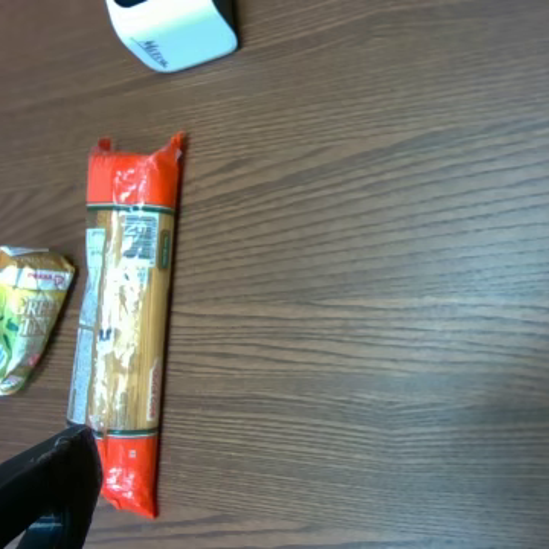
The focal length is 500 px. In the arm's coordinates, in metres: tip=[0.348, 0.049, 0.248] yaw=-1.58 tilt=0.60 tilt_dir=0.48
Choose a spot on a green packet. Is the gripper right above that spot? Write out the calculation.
Green packet: pixel (31, 279)
Spot straight below the gripper: (456, 357)
Gap right in the image: about -0.352 m
Gap up in the image: about 0.059 m
Image right, in the arm's axes = (cos(yaw), sin(yaw)) = (cos(-1.58), sin(-1.58)) = (-0.009, -1.000)
Image up, in the arm's axes = (-sin(yaw), cos(yaw)) = (1.000, -0.009)
Move = gap right * image right + gap up * image up = -0.352 * (-0.009, -1.000) + 0.059 * (1.000, -0.009) = (0.062, 0.351) m
Target = tip + move = (0.348, 0.049) + (0.062, 0.351) = (0.410, 0.400) m
Length of the move = sqrt(0.062^2 + 0.351^2) = 0.356 m
Lined up (within 0.02 m)? 0.356 >= 0.02, so no
